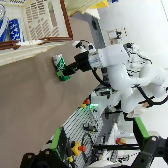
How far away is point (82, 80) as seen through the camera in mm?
881

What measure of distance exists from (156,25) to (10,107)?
187.71 inches

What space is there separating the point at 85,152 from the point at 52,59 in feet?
2.59

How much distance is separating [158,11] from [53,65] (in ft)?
14.93

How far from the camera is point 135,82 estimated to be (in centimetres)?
55.5

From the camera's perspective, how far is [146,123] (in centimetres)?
338.6

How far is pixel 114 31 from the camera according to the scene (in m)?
2.84

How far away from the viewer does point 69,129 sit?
856mm

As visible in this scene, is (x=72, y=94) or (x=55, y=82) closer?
(x=55, y=82)

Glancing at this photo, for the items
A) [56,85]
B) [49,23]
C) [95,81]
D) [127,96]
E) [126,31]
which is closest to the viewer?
[49,23]

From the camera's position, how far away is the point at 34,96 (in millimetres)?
485

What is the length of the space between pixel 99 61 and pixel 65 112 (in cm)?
32.0

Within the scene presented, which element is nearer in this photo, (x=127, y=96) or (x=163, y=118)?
(x=127, y=96)

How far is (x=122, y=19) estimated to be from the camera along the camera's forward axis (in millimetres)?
4156

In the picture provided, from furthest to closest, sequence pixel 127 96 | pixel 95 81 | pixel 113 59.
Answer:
pixel 95 81, pixel 127 96, pixel 113 59

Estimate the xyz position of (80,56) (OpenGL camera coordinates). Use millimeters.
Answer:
(-16, 120, -552)

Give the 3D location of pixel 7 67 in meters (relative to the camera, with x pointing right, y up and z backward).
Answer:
(-0.270, 0.062, -0.385)

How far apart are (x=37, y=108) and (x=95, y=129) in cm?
79.4

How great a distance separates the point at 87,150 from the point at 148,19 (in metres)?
4.52

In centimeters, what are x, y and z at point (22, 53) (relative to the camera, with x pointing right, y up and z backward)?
(-17.3, 8.7, -31.8)

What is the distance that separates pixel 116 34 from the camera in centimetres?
277.1

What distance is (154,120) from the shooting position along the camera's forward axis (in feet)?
10.91

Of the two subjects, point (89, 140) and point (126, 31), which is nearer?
point (89, 140)
